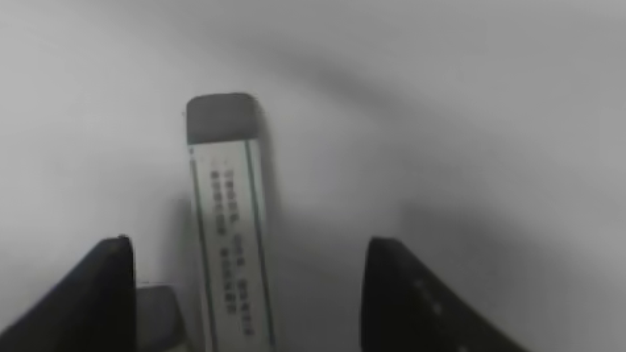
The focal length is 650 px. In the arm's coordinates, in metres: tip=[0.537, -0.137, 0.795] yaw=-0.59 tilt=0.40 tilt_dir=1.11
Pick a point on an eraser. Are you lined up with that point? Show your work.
Eraser: at (233, 247)
Going straight down, the gripper lands at: (249, 259)
Error right in the picture ~ -0.004 m
Error up in the picture ~ 0.003 m
Picture right, in the arm's axes = (cos(yaw), sin(yaw)) = (cos(-0.59), sin(-0.59)) = (0.831, -0.556)
Picture up, in the arm's axes = (-sin(yaw), cos(yaw)) = (0.556, 0.831)
Move = error right * picture right + error up * picture up = -0.004 * (0.831, -0.556) + 0.003 * (0.556, 0.831) = (-0.002, 0.005) m
Goal = tip + move = (0.537, -0.137) + (-0.002, 0.005) = (0.535, -0.132) m
Distance to move = sqrt((-0.002)**2 + 0.005**2) = 0.005 m
Lined up (within 0.02 m)? 0.005 < 0.02, so yes
